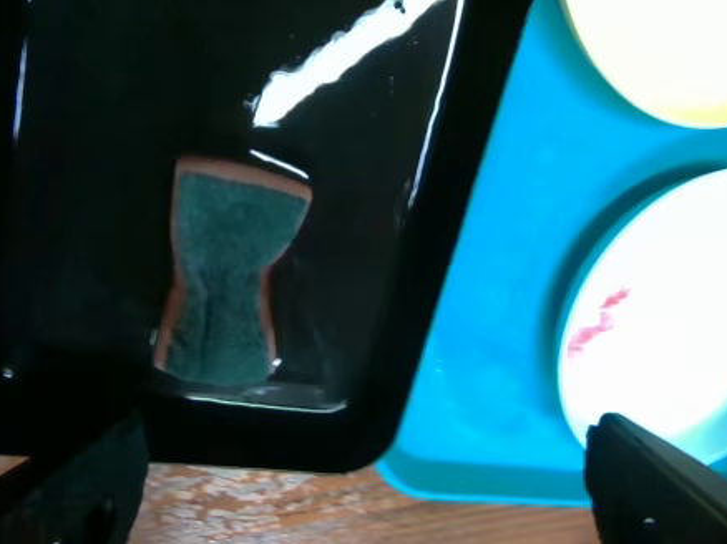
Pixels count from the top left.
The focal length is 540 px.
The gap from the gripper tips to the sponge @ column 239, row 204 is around 13.9 cm.
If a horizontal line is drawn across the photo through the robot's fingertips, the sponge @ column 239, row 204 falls above it.
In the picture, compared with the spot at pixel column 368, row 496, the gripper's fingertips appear higher.
